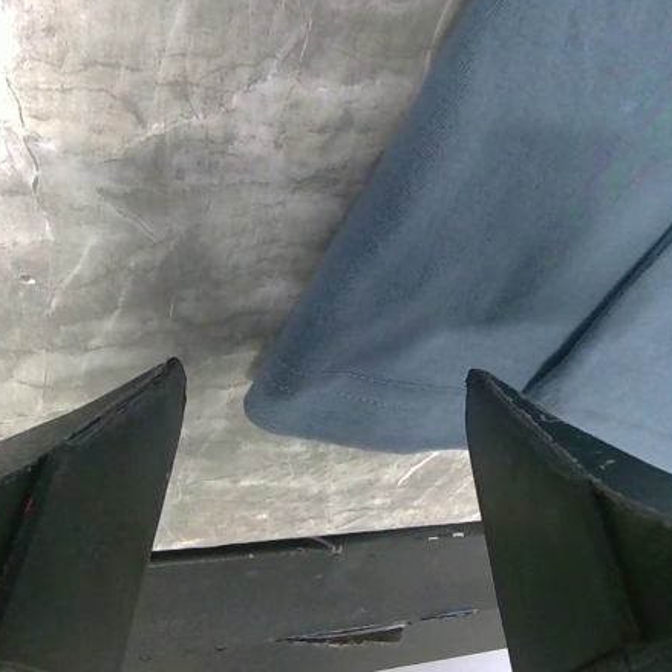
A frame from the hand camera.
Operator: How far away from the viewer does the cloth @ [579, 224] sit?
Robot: Approximately 15.6 cm.
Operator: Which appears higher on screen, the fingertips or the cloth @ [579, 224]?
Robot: The cloth @ [579, 224] is higher in the image.
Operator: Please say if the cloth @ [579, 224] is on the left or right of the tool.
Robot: The answer is right.
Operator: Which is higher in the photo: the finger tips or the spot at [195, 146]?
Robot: The spot at [195, 146] is higher in the photo.
